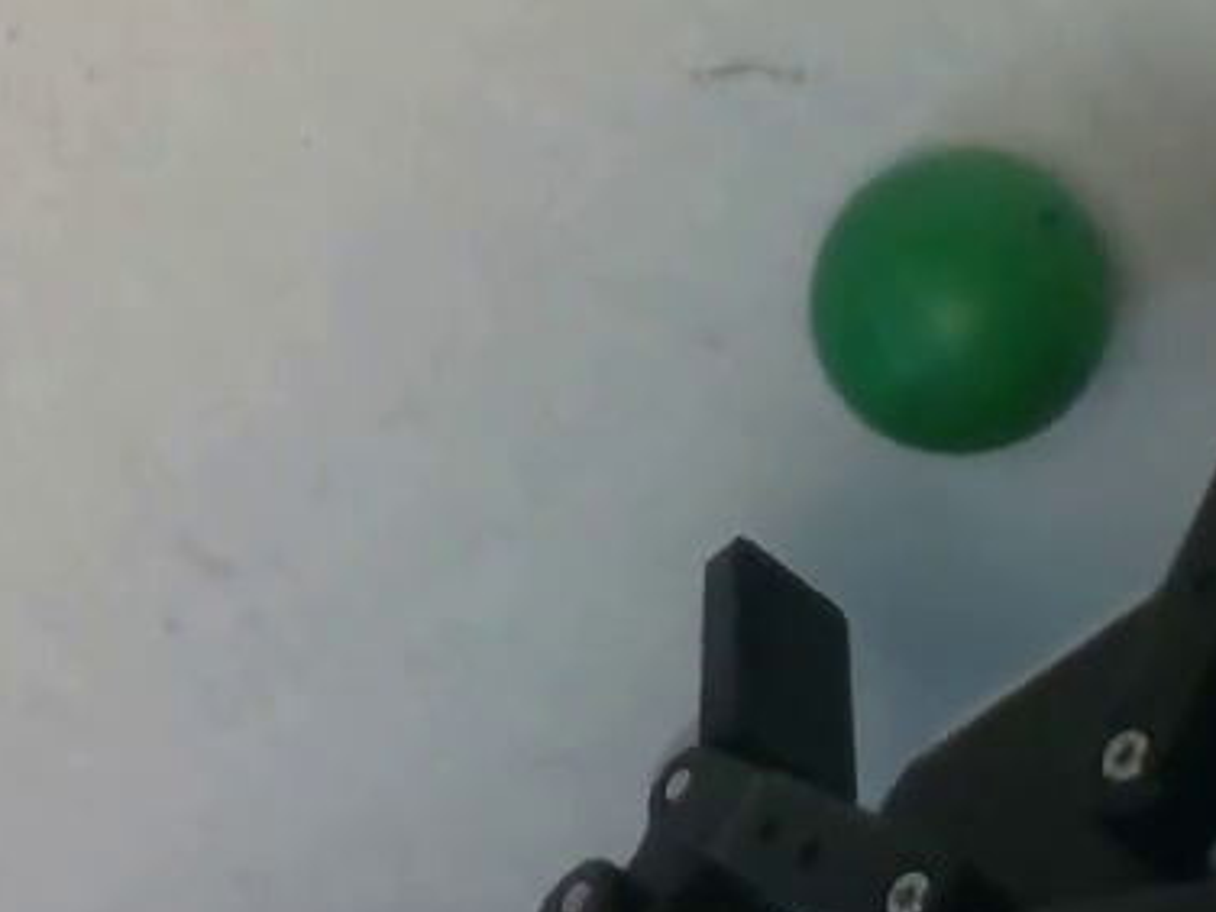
For the ball at (962, 295), the width is 4 cm.
The ball at (962, 295) lies at roughly 27 cm from the camera.
